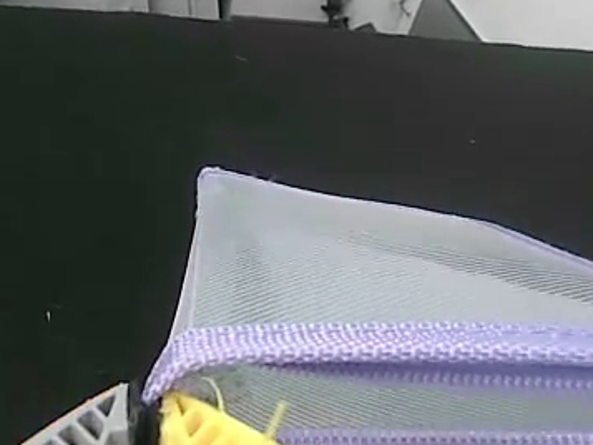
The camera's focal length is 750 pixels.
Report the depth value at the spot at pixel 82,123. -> roughly 15.1 in
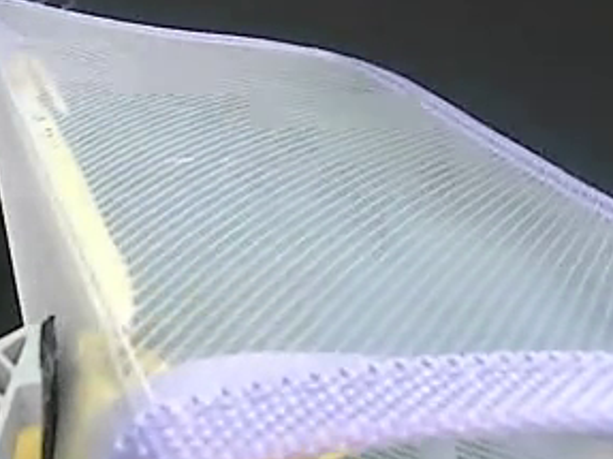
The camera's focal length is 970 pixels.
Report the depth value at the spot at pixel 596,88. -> roughly 15.5 in
